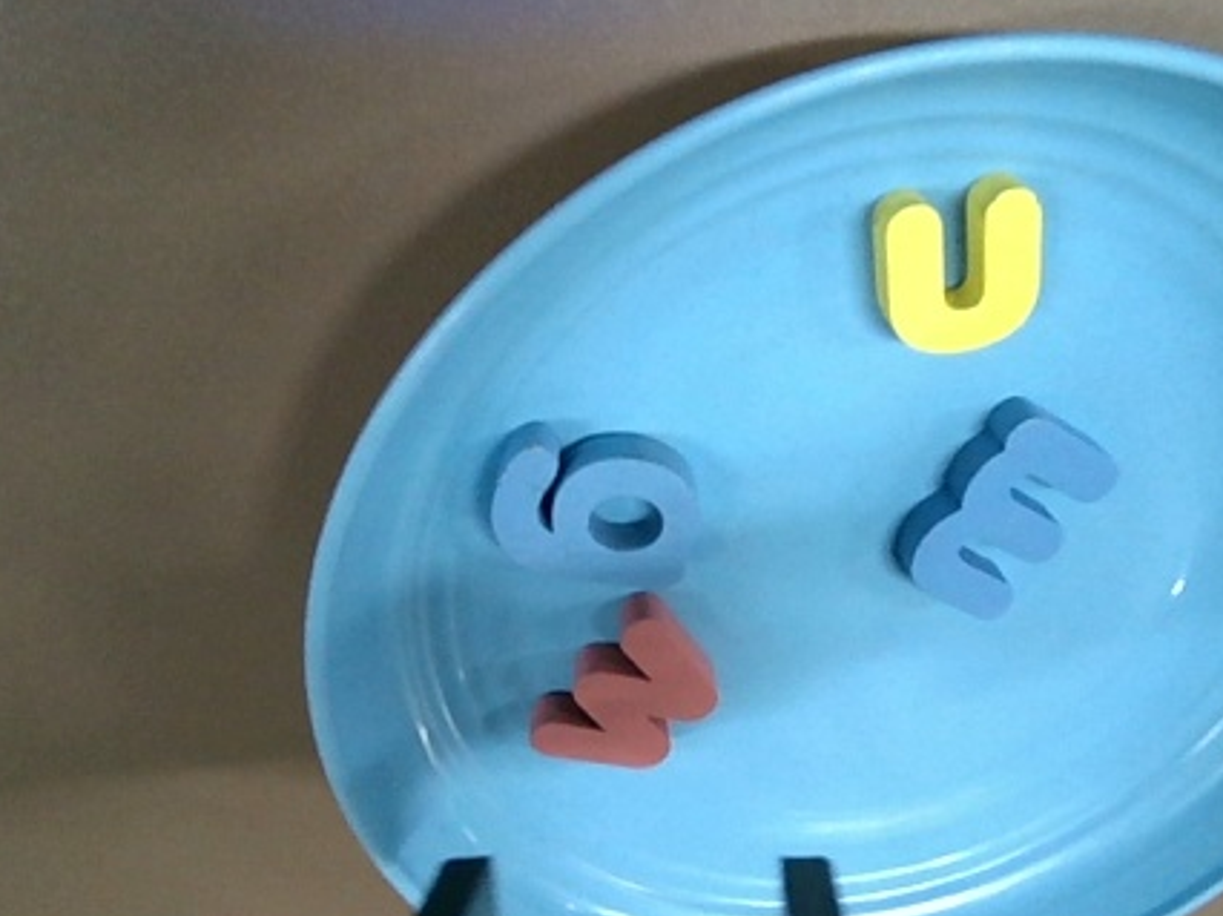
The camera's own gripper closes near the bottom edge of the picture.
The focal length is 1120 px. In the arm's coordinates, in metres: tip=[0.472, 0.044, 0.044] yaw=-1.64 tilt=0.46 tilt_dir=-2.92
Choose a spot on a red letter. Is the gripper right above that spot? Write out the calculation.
Red letter: pixel (633, 699)
Going straight down, the gripper lands at: (614, 728)
Offset right in the image ~ 0.004 m
Offset up in the image ~ 0.006 m
Image right, in the arm's axes = (cos(yaw), sin(yaw)) = (cos(-1.64), sin(-1.64)) = (-0.069, -0.998)
Image up, in the arm's axes = (-sin(yaw), cos(yaw)) = (0.998, -0.069)
Move = offset right * image right + offset up * image up = 0.004 * (-0.069, -0.998) + 0.006 * (0.998, -0.069) = (0.006, -0.004) m
Target = tip + move = (0.472, 0.044) + (0.006, -0.004) = (0.478, 0.040) m
Length of the move = sqrt(0.006**2 + (-0.004)**2) = 0.007 m
Lined up (within 0.02 m)? 0.007 < 0.02, so yes
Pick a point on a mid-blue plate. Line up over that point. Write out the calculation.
Mid-blue plate: pixel (1221, 733)
Going straight down, the gripper lands at: (614, 728)
Offset right in the image ~ 0.120 m
Offset up in the image ~ -0.019 m
Image right, in the arm's axes = (cos(yaw), sin(yaw)) = (cos(-1.64), sin(-1.64)) = (-0.069, -0.998)
Image up, in the arm's axes = (-sin(yaw), cos(yaw)) = (0.998, -0.069)
Move = offset right * image right + offset up * image up = 0.120 * (-0.069, -0.998) + (-0.019) * (0.998, -0.069) = (-0.027, -0.118) m
Target = tip + move = (0.472, 0.044) + (-0.027, -0.118) = (0.445, -0.074) m
Length of the move = sqrt((-0.027)**2 + (-0.118)**2) = 0.121 m
Already lined up (within 0.02 m)? 0.121 >= 0.02, so no
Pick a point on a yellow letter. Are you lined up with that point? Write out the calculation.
Yellow letter: pixel (951, 325)
Going straight down, the gripper lands at: (614, 728)
Offset right in the image ~ 0.053 m
Offset up in the image ~ 0.073 m
Image right, in the arm's axes = (cos(yaw), sin(yaw)) = (cos(-1.64), sin(-1.64)) = (-0.069, -0.998)
Image up, in the arm's axes = (-sin(yaw), cos(yaw)) = (0.998, -0.069)
Move = offset right * image right + offset up * image up = 0.053 * (-0.069, -0.998) + 0.073 * (0.998, -0.069) = (0.069, -0.058) m
Target = tip + move = (0.472, 0.044) + (0.069, -0.058) = (0.541, -0.014) m
Length of the move = sqrt(0.069**2 + (-0.058)**2) = 0.090 m
Lined up (within 0.02 m)? 0.090 >= 0.02, so no
